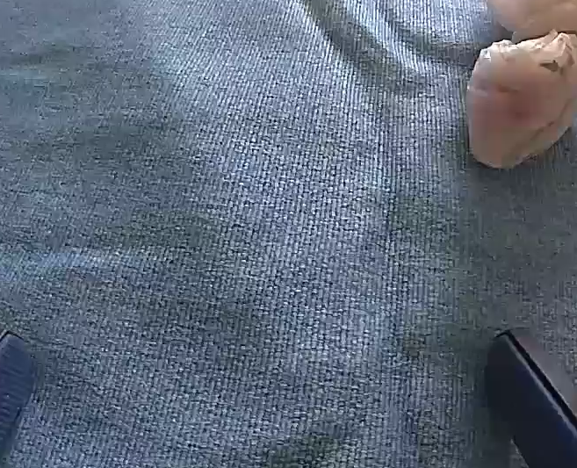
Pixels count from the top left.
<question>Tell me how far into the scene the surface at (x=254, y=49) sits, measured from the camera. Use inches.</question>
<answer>about 6.4 inches</answer>
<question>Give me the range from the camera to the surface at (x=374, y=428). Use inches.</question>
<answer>about 4.2 inches</answer>
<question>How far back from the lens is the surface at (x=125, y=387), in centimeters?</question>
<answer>about 10.9 centimeters</answer>
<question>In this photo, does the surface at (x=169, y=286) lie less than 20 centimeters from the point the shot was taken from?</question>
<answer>yep</answer>
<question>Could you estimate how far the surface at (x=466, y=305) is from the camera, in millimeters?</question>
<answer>about 122 millimeters</answer>
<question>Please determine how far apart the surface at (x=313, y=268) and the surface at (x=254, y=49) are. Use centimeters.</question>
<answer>about 7.7 centimeters</answer>
